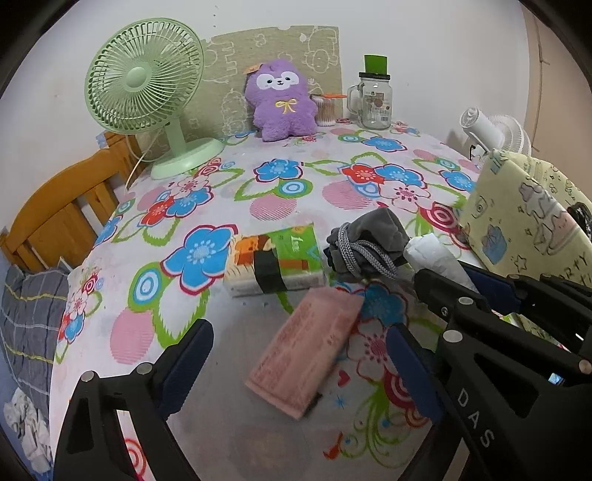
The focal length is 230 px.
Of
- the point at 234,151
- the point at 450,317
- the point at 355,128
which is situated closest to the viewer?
the point at 450,317

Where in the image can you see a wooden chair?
(56, 211)

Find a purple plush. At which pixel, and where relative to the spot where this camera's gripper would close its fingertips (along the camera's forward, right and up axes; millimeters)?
(281, 100), offset (243, -33, 349)

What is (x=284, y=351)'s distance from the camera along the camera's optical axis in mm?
129

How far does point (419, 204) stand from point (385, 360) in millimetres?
186

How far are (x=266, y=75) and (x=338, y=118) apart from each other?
229 millimetres

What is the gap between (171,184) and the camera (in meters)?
0.338

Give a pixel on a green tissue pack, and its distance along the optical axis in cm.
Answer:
[278,263], 15.6 cm

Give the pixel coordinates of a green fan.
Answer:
(144, 89)

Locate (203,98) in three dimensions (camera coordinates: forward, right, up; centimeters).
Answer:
(41.6, -22.9, 38.7)

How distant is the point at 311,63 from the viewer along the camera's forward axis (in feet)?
1.354

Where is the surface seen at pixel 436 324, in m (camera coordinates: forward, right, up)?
(0.136, 0.098, -0.047)

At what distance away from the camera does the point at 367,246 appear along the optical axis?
0.460 feet

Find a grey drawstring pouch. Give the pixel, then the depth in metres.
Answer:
(366, 241), 0.142 metres

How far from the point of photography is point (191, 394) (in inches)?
4.67

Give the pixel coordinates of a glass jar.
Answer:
[374, 100]

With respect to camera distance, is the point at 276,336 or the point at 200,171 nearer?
the point at 276,336

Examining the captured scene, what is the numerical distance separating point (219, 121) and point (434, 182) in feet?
1.637

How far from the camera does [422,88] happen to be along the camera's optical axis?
19.13 inches

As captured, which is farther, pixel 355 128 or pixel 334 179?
pixel 355 128

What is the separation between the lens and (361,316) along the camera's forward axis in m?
0.150

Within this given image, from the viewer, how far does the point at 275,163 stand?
1.068 feet

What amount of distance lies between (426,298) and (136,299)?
235 mm
